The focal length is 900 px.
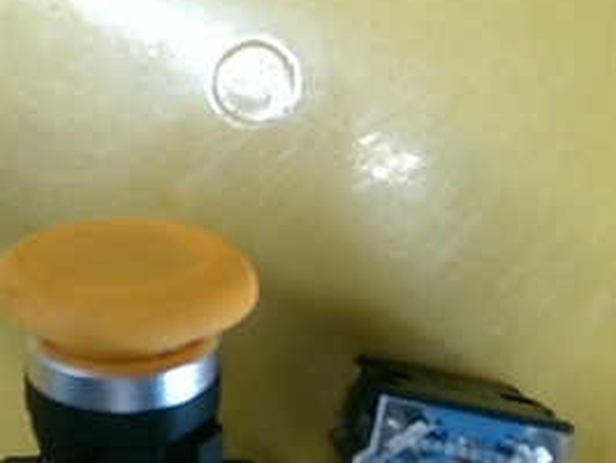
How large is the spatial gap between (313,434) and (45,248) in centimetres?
7.1

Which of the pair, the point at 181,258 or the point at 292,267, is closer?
the point at 181,258

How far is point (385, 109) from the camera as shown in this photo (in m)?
0.17

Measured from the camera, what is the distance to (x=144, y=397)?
126mm

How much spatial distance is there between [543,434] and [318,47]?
0.08 meters

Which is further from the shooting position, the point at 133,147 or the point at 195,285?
the point at 133,147

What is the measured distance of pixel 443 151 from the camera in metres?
0.18

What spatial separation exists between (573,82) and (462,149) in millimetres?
25

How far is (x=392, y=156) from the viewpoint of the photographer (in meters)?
0.18

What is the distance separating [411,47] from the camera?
17.4 centimetres

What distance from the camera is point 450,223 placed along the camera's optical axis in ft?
0.59

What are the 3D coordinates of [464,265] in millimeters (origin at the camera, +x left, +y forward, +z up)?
(-30, 180, -6)

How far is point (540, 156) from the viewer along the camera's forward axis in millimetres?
179

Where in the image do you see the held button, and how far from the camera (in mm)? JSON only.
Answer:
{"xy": [121, 325], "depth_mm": 125}

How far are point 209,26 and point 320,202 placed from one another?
4.0 centimetres

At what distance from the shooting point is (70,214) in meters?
0.17

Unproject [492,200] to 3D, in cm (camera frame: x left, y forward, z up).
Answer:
(-3.5, 17.9, 0.6)
